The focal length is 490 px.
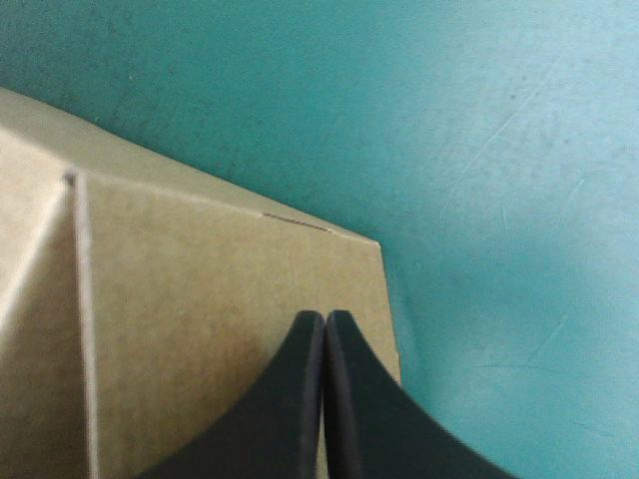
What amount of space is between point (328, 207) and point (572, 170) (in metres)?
0.119

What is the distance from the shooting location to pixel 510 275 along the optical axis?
23.4 cm

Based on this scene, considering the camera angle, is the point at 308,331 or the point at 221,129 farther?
the point at 221,129

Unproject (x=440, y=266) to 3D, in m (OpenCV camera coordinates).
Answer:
(0.061, 0.025, 0.247)

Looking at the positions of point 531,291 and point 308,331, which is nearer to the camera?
point 308,331

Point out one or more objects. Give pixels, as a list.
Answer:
- board panel (200, 298)

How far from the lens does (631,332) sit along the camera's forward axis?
21.5 cm

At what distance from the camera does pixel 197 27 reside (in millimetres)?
302

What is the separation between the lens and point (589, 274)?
221 mm

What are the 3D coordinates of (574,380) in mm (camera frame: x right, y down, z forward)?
(115, 74, 224)

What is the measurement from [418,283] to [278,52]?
15.0 centimetres

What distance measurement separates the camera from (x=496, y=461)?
23.7 centimetres

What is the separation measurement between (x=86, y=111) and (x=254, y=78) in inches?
5.19

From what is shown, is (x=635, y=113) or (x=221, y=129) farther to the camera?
(x=221, y=129)

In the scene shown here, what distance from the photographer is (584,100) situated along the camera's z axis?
0.724 feet

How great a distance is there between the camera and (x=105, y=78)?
33.2 cm

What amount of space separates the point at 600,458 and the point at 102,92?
1.146 feet

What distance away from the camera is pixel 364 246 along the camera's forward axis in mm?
233
